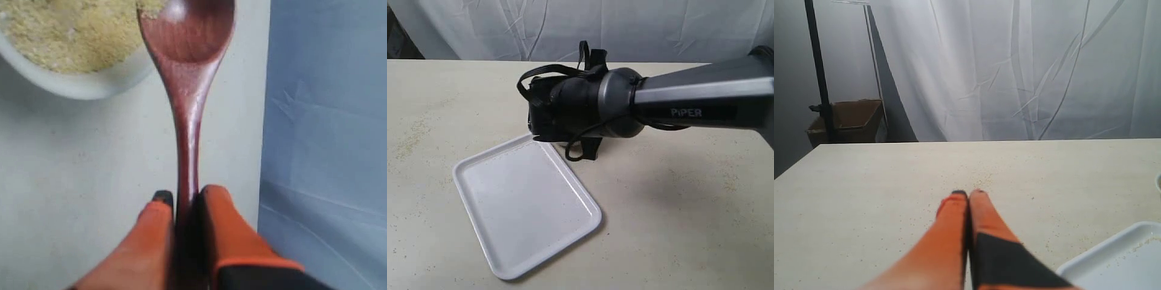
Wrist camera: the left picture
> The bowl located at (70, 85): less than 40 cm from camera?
Yes.
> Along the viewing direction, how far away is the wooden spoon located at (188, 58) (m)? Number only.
0.116
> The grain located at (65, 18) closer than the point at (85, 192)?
Yes.
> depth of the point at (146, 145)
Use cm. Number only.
31.2
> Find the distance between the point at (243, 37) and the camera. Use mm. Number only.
397
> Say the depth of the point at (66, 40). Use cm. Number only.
15.7
